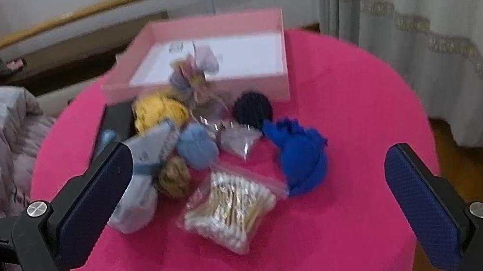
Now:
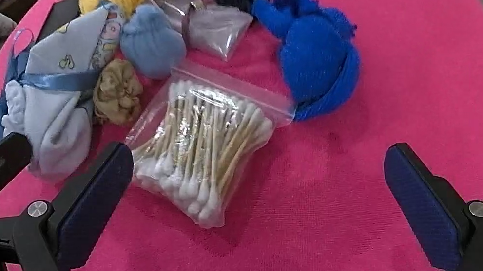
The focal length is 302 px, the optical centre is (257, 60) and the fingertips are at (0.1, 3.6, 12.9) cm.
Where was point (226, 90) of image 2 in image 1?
[247, 177]
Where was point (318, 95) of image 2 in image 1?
[303, 180]
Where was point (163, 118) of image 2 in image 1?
[209, 193]
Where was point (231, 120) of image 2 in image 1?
[252, 195]
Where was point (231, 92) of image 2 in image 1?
[250, 179]
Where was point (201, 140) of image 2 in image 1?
[235, 205]
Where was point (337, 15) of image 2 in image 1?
[315, 134]
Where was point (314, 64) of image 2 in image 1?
[300, 163]
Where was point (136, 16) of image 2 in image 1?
[190, 131]
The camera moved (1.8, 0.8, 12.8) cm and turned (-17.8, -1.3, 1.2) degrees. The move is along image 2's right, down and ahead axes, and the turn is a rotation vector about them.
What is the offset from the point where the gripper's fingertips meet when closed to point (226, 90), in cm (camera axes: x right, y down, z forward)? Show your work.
Same point in image 1: (247, 177)
Lens distortion: small
With the camera's turn undone = (247, 177) rotated by (17.8, 1.3, -1.2) degrees = (256, 78)
Shift in x = 256 - 226 = 30 px
Pixels from centre = 256 - 257 = -1 px
Depth = (focal length × move right - pixels from centre × move ahead) / shift = (302 × 1.8 - (-1) × 12.8) / 30 = (543.6 - (-12.8)) / 30 = 556.4 / 30 = 18.5 cm
Right of the camera = (x - centre x) × depth / focal length = (226 - 257) × 18.5 / 302 = -1.9 cm
Down from the camera = (y - centre y) × depth / focal length = (90 - 60) × 18.5 / 302 = 1.8 cm
Offset = (right, down, depth) - fingertips = (-1.9, 1.8, 18.5) - (0.1, 3.6, 12.9) = (-2.0, -1.8, 5.6) cm
Between the fingers? no
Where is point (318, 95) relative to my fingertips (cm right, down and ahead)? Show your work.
Same point in image 1: (303, 180)
Lens distortion: too large to triangulate
Depth by eye ≈ 16.4 cm
Right of the camera = (x - centre x) × depth / focal length = (318 - 257) × 16.4 / 302 = 3.3 cm
Down from the camera = (y - centre y) × depth / focal length = (95 - 60) × 16.4 / 302 = 1.9 cm
Offset = (right, down, depth) - fingertips = (3.3, 1.9, 16.4) - (0.1, 3.6, 12.9) = (3.2, -1.7, 3.5) cm
Between the fingers? no
